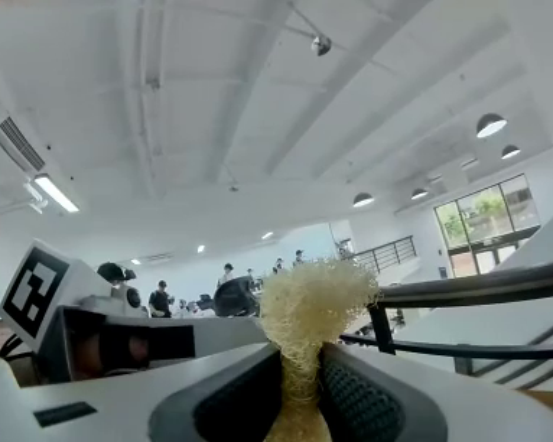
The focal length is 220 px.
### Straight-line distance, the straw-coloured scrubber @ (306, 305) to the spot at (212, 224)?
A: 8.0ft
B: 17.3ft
B

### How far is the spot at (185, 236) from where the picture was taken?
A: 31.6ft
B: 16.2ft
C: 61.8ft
B

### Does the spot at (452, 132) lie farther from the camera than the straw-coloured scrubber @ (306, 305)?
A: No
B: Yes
B

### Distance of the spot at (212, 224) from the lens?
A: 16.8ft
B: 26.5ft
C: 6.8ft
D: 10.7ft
A

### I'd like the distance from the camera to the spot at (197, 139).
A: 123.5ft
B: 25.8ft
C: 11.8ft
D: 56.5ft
C

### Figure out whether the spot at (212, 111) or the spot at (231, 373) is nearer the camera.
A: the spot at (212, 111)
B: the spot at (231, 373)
B

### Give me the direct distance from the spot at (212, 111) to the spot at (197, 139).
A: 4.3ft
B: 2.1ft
B

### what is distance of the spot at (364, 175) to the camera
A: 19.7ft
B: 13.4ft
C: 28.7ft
A

